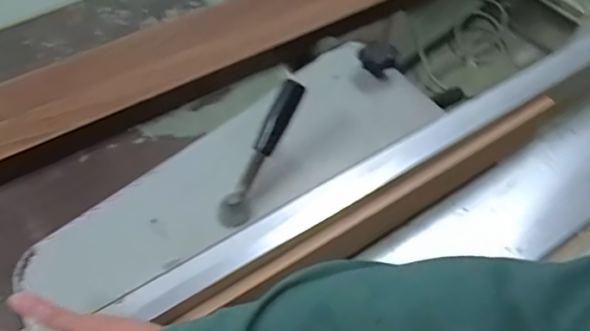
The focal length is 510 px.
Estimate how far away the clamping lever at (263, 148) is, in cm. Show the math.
Opposite edges: (299, 82), (226, 227)
Real span ≈ 16.2 cm
Span in pixels = √((299 - 226)² + (227 - 82)²) = 162 px
Depth = focal length · real span / span in pixels = 510 · 16.2 / 162 = 51.0 cm
